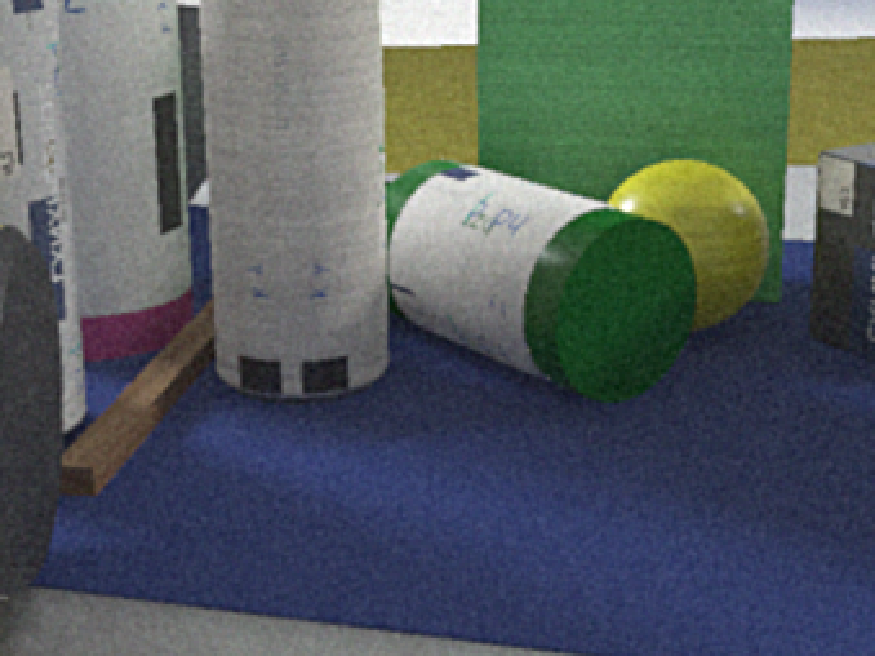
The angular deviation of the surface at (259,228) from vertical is 0 degrees.
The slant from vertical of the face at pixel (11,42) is 0 degrees.
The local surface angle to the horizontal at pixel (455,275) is 80 degrees.
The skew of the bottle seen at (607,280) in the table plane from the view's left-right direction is 53 degrees.
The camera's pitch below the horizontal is 19 degrees.
